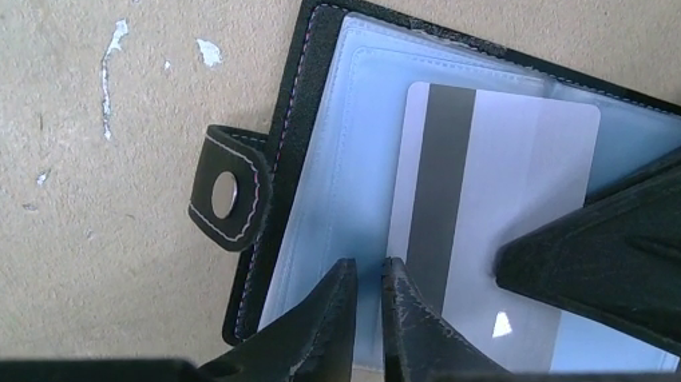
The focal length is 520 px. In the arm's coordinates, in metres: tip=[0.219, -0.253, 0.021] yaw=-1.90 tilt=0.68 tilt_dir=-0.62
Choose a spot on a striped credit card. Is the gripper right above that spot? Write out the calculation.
Striped credit card: pixel (493, 167)
Where the gripper would land: (366, 265)
Error right in the image: about 0.037 m
Error up in the image: about 0.028 m
Image right, in the arm's axes = (cos(yaw), sin(yaw)) = (cos(-1.90), sin(-1.90)) = (-0.323, -0.946)
Image up, in the arm's axes = (-sin(yaw), cos(yaw)) = (0.946, -0.323)
Move = error right * image right + error up * image up = 0.037 * (-0.323, -0.946) + 0.028 * (0.946, -0.323) = (0.015, -0.044) m
New position = tip + move = (0.219, -0.253) + (0.015, -0.044) = (0.234, -0.297) m
Distance to move = sqrt(0.015^2 + (-0.044)^2) = 0.046 m
Lined up (within 0.02 m)? 0.046 >= 0.02, so no
